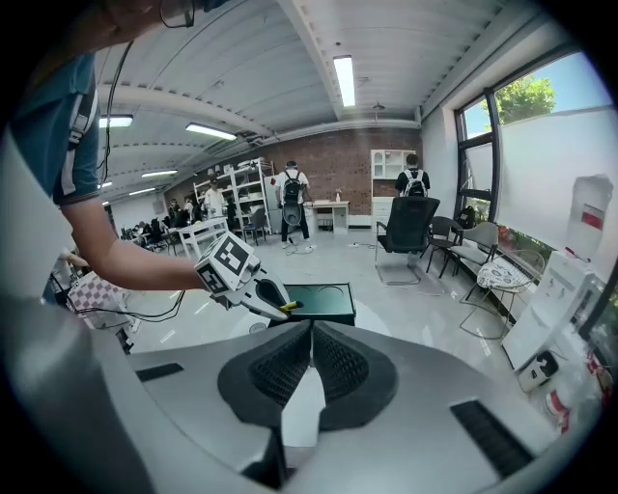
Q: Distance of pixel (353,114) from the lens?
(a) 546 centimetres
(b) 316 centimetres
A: (b)
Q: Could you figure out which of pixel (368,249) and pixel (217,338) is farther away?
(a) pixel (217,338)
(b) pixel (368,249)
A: (b)
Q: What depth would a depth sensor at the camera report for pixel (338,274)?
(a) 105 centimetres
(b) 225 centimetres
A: (b)
